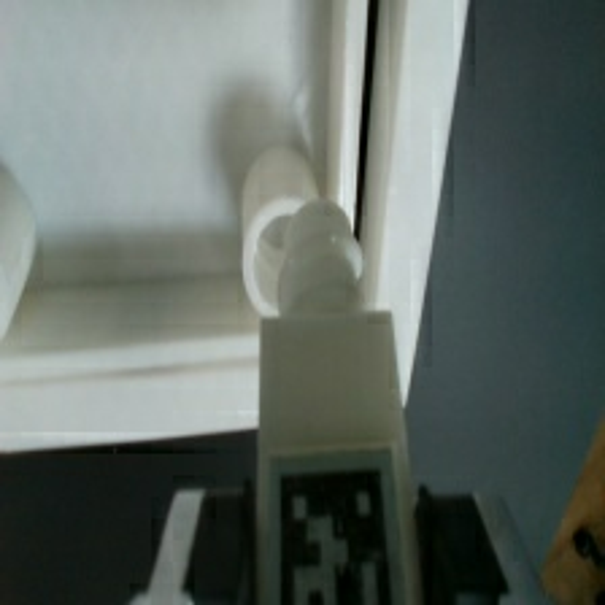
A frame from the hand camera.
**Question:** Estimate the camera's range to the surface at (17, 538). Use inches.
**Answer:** Approx. 8.9 inches.

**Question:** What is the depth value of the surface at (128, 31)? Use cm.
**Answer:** Approx. 14.9 centimeters.

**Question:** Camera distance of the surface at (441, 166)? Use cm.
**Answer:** Approx. 15.2 centimeters.

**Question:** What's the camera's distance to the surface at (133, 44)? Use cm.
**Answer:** Approx. 15.1 centimeters.

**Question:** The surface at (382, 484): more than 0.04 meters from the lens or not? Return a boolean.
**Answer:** True

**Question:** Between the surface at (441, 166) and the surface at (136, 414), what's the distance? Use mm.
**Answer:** Approx. 129 millimeters.

